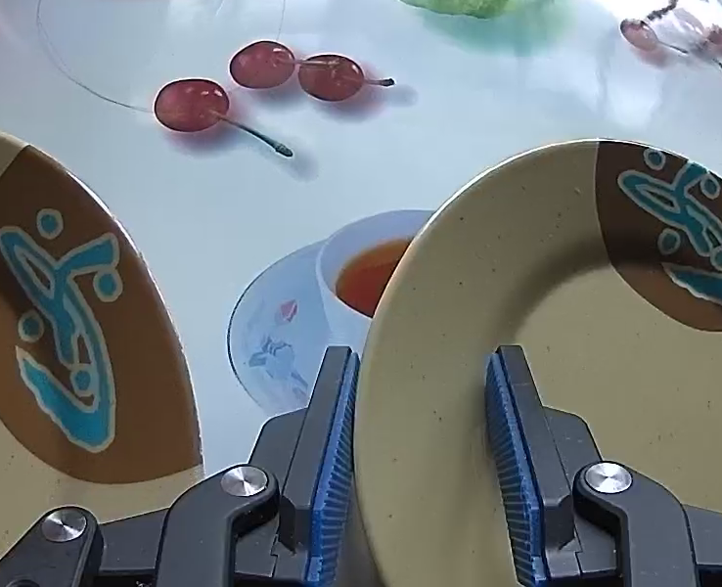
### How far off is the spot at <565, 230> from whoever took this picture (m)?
0.14m or so.

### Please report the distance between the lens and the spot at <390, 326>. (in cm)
Depth: 12cm.

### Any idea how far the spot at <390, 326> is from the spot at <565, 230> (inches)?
roughly 2in

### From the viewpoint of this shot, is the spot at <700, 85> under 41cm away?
Yes

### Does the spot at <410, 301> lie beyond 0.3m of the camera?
No

